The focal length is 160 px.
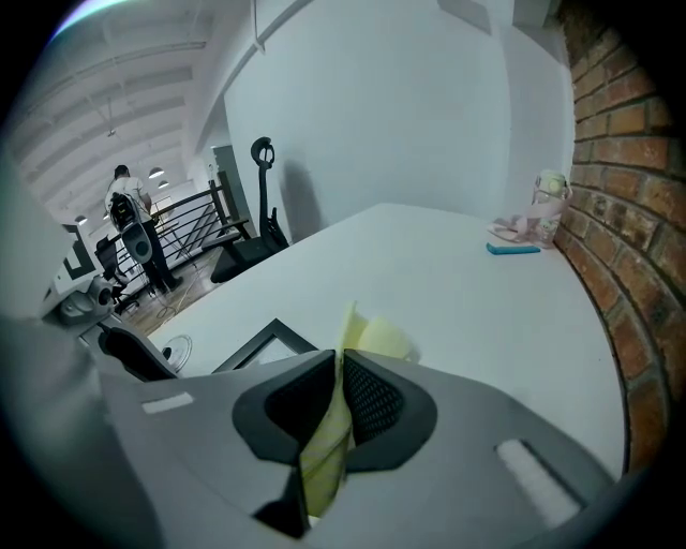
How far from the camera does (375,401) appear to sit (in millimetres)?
69

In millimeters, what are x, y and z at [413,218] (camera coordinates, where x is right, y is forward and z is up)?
(203, 421, 145)

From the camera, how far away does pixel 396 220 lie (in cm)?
41.7

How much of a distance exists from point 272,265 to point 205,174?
442.6 cm

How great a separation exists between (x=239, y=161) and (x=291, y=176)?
3.597 ft

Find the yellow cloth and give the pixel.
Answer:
(325,440)

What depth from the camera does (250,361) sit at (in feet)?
0.430

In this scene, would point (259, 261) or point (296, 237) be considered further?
point (296, 237)

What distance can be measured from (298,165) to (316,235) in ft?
3.083

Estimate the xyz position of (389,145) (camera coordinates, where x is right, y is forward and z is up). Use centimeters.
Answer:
(21.1, 58.5, 54.3)

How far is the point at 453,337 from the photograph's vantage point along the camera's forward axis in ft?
0.449

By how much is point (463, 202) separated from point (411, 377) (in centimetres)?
67.7

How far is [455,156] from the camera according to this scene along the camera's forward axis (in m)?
0.442

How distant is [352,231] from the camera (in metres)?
0.380

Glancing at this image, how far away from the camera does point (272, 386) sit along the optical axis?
5.9 centimetres

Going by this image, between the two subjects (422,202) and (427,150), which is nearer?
(427,150)

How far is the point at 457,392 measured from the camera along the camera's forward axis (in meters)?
0.049

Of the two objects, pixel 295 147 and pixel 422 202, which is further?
pixel 295 147
